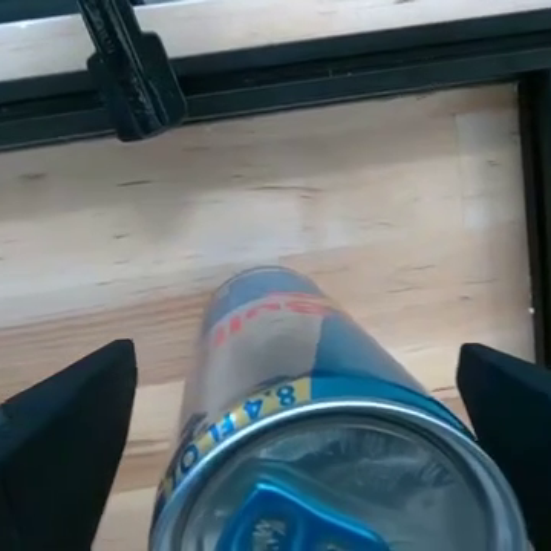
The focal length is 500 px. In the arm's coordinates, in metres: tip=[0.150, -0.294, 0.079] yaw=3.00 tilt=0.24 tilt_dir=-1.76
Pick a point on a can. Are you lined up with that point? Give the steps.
Can: pixel (326, 461)
Going straight down, the gripper lands at: (311, 358)
Error right in the picture ≈ -0.002 m
Error up in the picture ≈ -0.002 m
Picture right, in the arm's axes = (cos(yaw), sin(yaw)) = (cos(3.00), sin(3.00)) = (-0.990, 0.141)
Picture up, in the arm's axes = (-sin(yaw), cos(yaw)) = (-0.141, -0.990)
Move = error right * picture right + error up * picture up = -0.002 * (-0.990, 0.141) + (-0.002) * (-0.141, -0.990) = (0.002, 0.002) m
Target = tip + move = (0.150, -0.294) + (0.002, 0.002) = (0.152, -0.292) m
Length of the move = sqrt(0.002^2 + 0.002^2) = 0.003 m
Lined up (within 0.02 m)? 0.003 < 0.02, so yes
